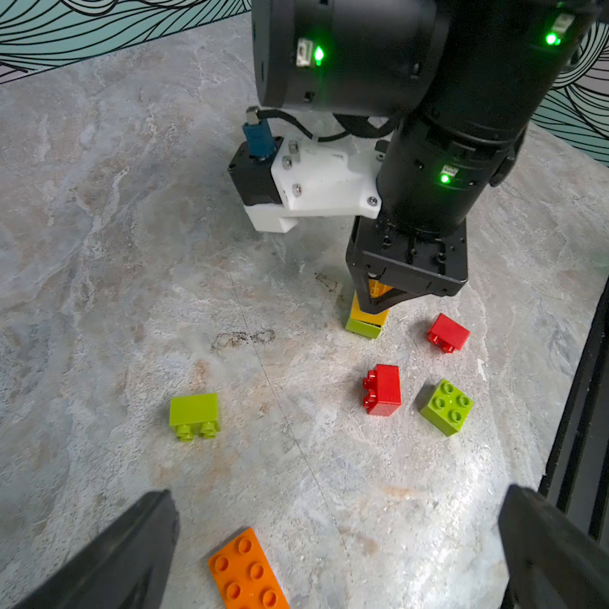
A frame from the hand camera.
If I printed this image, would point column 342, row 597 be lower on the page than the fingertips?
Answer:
yes
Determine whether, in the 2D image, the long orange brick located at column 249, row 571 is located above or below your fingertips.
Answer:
below
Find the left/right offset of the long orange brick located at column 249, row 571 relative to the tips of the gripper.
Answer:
5.5 cm left
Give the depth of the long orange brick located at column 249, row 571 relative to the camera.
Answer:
21.8 cm
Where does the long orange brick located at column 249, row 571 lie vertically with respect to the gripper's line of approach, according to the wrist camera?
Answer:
15.0 cm down
